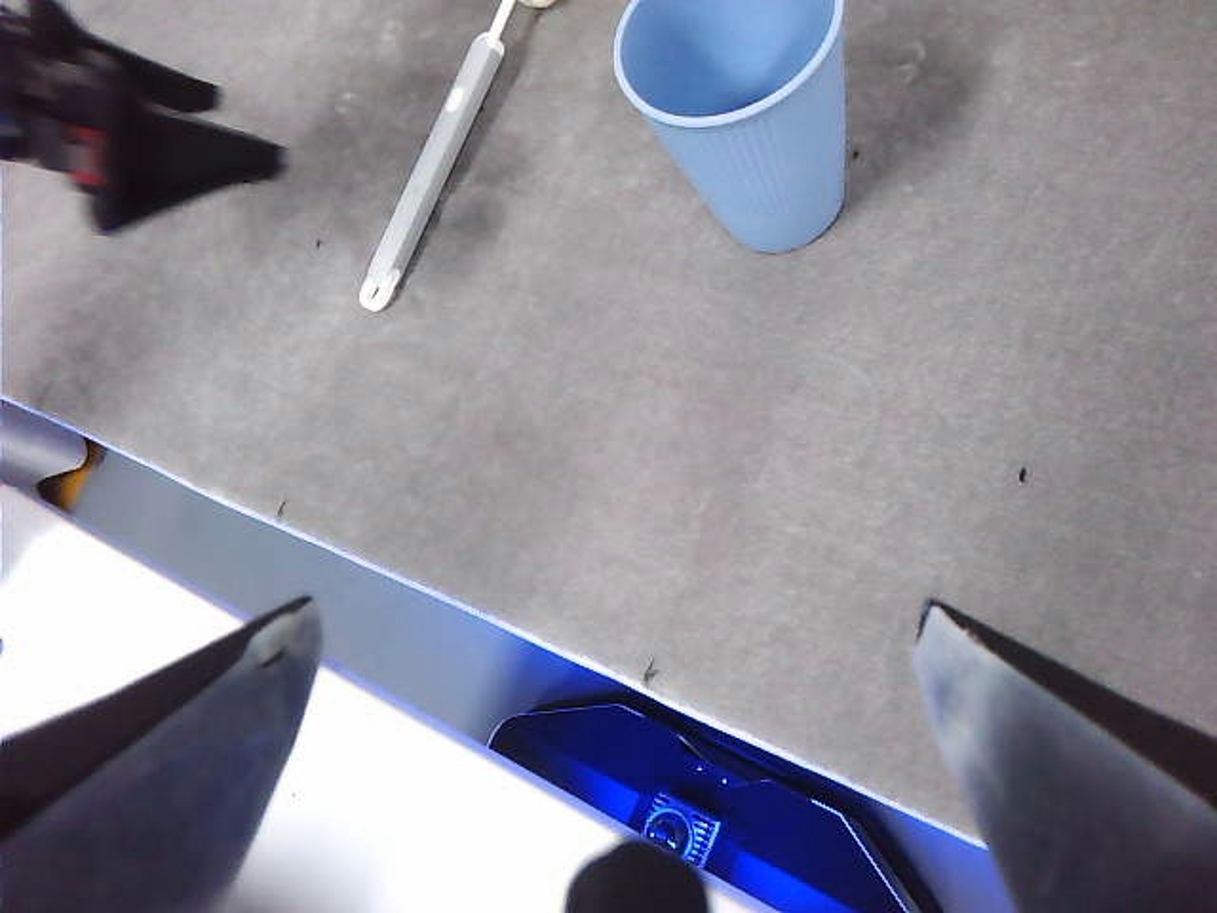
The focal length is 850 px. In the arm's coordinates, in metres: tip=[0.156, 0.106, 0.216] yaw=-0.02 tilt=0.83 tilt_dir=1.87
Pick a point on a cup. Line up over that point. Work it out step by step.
Cup: at (736, 80)
Spot straight below the gripper: (805, 739)
Error right in the picture ≈ 0.000 m
Error up in the picture ≈ 0.265 m
Picture right, in the arm's axes = (cos(yaw), sin(yaw)) = (cos(-0.02), sin(-0.02)) = (1.000, -0.020)
Picture up, in the arm's axes = (-sin(yaw), cos(yaw)) = (0.020, 1.000)
Move = error right × picture right + error up × picture up = 0.000 × (1.000, -0.020) + 0.265 × (0.020, 1.000) = (0.005, 0.265) m
Target = tip + move = (0.156, 0.106) + (0.005, 0.265) = (0.161, 0.371) m
Length of the move = √(0.005² + 0.265²) = 0.265 m
Already lined up (within 0.02 m)? 0.265 ≥ 0.02, so no
